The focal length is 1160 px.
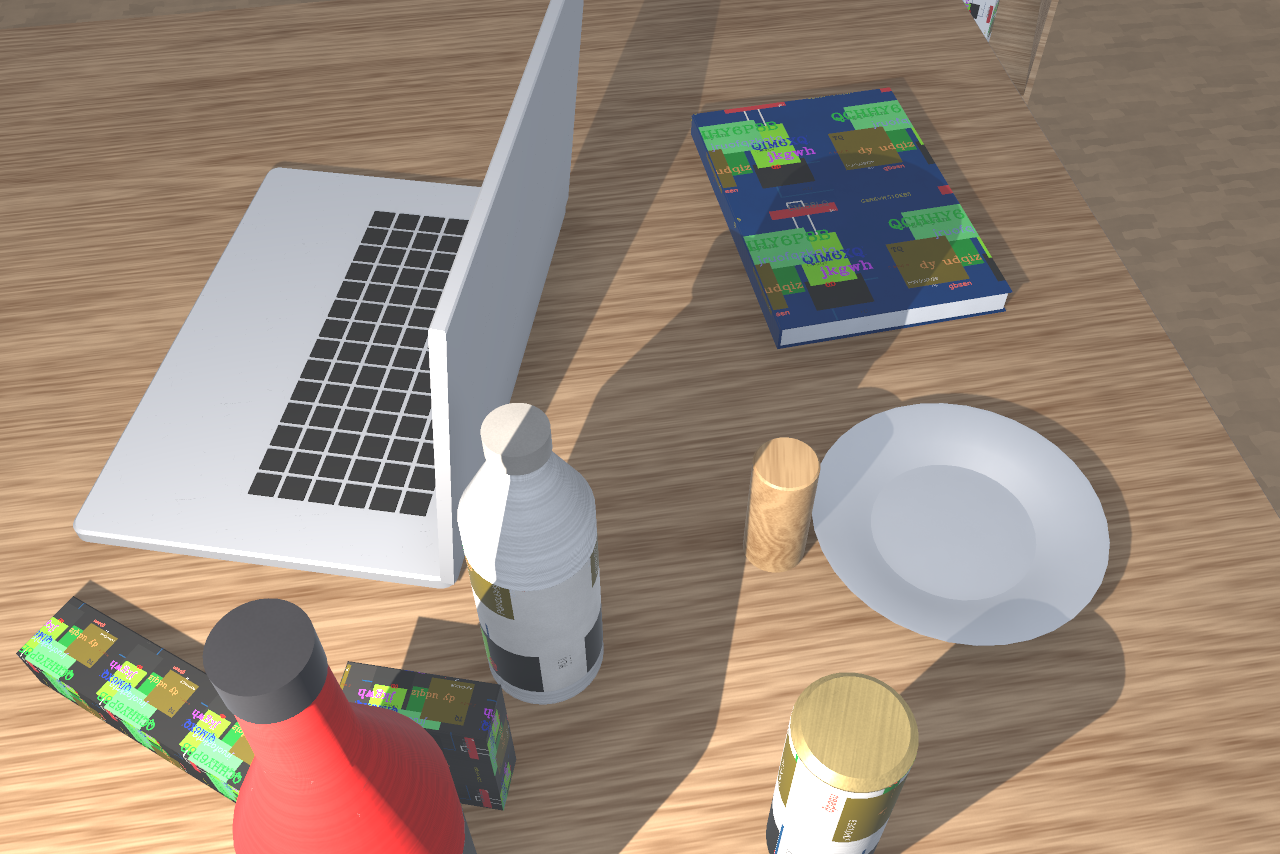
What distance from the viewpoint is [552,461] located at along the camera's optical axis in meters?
0.518

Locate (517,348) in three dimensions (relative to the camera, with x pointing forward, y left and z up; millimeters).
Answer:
(754, 79, 51)

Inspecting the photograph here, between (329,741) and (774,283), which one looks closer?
(329,741)

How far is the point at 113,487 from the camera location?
27.95 inches

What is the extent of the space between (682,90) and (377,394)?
406mm

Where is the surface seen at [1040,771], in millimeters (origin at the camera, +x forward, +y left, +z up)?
(607, -209, -180)

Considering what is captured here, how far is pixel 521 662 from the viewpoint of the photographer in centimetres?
59.6

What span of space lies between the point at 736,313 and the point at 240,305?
13.60 inches

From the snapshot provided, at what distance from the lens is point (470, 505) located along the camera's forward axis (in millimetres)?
530

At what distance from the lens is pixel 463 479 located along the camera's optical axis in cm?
63.0

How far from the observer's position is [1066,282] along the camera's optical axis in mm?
838

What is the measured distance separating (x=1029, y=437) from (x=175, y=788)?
1.737 feet

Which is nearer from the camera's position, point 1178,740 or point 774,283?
point 1178,740

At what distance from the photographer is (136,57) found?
102.0 cm

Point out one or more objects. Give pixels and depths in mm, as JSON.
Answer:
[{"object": "plate", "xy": [960, 524], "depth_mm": 700}, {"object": "cylinder", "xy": [780, 503], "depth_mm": 629}]

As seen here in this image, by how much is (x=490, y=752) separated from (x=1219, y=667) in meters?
0.404

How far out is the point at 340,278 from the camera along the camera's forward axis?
82.5 cm

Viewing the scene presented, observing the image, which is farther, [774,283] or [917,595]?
[774,283]
